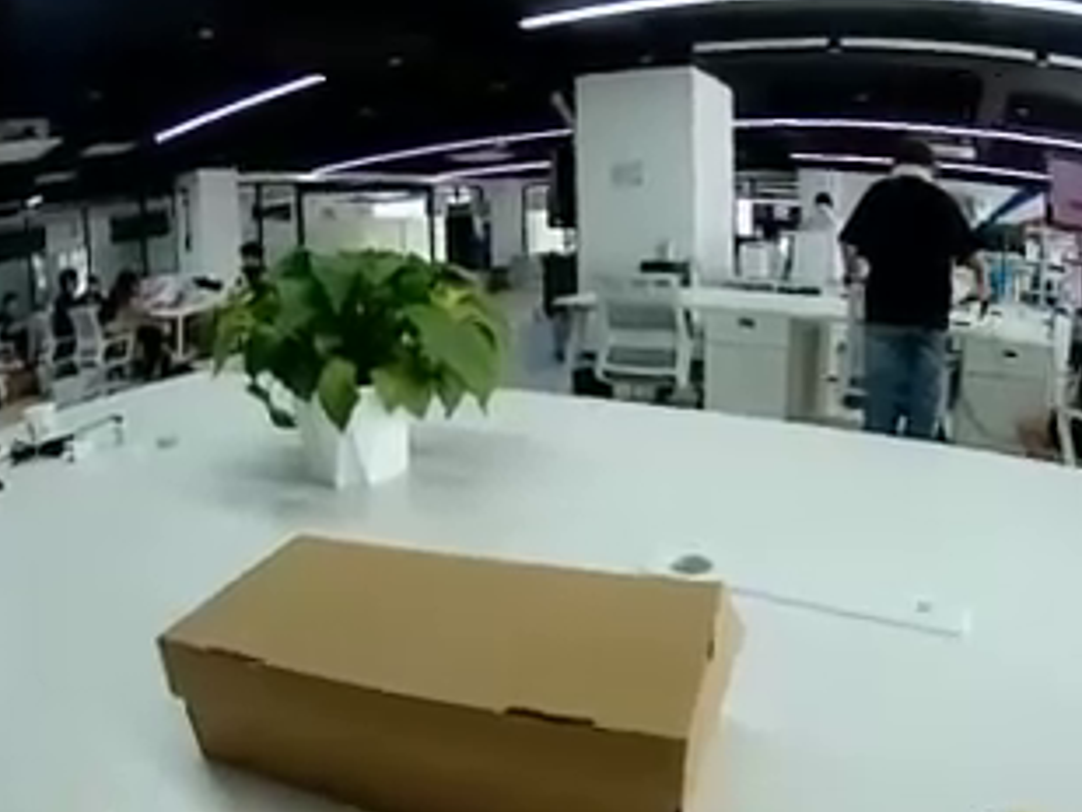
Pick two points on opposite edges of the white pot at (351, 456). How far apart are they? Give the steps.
True size ≈ 13.4 cm
Edges: (303, 447), (407, 434)
Size in pixels = √((407 - 303)² + (447 - 434)²) = 105 px
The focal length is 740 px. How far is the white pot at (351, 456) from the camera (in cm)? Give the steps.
Depth = focal length × true size / size in pixels = 740 × 13.4 / 105 = 94.4 cm
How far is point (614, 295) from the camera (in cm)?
349.4
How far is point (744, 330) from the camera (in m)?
3.162
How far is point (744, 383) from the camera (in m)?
3.232
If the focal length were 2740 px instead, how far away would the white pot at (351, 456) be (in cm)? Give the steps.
Depth = focal length × true size / size in pixels = 2740 × 13.4 / 105 = 349.7 cm
